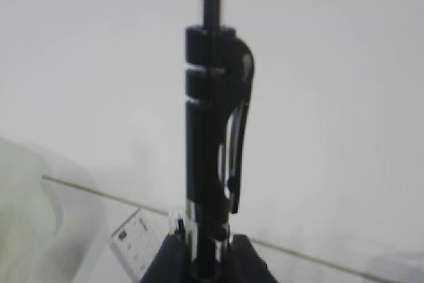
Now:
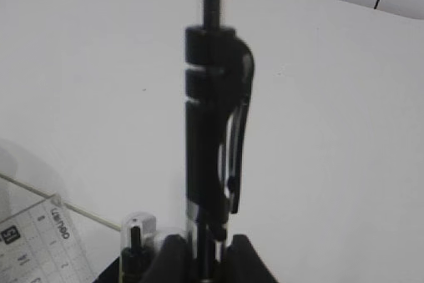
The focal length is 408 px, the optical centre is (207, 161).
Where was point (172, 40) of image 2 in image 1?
[143, 33]
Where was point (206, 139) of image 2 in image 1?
moved
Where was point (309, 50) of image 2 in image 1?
[258, 29]
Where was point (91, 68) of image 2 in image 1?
[82, 70]
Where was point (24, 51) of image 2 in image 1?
[20, 59]
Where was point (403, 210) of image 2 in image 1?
[334, 163]
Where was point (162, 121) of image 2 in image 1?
[152, 113]
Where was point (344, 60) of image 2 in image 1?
[287, 36]
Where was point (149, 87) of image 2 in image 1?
[135, 82]
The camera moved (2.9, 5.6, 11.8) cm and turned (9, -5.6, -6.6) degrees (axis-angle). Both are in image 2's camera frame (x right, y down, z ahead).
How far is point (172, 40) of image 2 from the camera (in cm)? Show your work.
In image 1: (143, 33)
Lens distortion: small
Without the rotation = (143, 33) rotated by (-9, 5.6, 6.6) degrees = (196, 97)
Disparity in y = 97 - 40 = 57 px
Pixels from centre = 97 - 161 = -64 px
Depth = (focal length · move down - pixels from centre · move ahead) / disparity = (408 · 5.6 - (-64) · 11.8) / 57 = (2284.8 - (-755.2)) / 57 = 3040 / 57 = 53.3 cm
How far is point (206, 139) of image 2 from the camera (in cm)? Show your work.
In image 1: it moved, so can't triangulate
Depth by eye ≈ 10.0 cm
